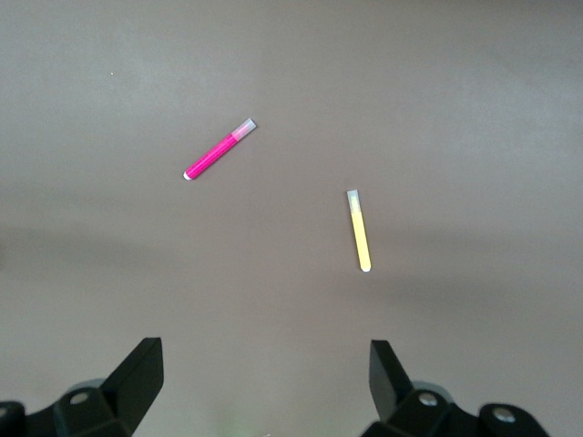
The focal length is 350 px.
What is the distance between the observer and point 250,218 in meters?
0.558

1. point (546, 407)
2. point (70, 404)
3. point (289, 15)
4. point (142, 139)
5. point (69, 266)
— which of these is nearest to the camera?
point (70, 404)

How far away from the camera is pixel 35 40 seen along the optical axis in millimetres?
507

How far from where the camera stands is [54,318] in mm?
600

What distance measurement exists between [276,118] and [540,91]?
38.9 cm

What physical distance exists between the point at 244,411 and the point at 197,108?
0.528m

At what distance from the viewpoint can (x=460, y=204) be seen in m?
0.547

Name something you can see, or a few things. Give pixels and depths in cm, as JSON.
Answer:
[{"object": "yellow pen", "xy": [360, 230], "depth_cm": 55.2}, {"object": "magenta pen", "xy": [219, 150], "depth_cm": 52.6}]

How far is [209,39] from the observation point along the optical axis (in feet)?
1.651

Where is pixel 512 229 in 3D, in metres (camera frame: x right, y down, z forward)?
(0.347, 0.016, 0.555)

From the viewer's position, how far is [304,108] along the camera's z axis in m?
0.521

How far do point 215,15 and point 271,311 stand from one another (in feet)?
1.508

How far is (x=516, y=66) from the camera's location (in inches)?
19.85

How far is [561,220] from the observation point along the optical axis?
550 mm

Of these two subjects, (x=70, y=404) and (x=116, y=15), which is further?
(x=116, y=15)

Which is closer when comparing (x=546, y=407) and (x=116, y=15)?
(x=116, y=15)

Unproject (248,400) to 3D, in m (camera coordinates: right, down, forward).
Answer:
(-0.082, 0.323, 0.628)

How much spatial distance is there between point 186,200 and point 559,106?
22.77 inches
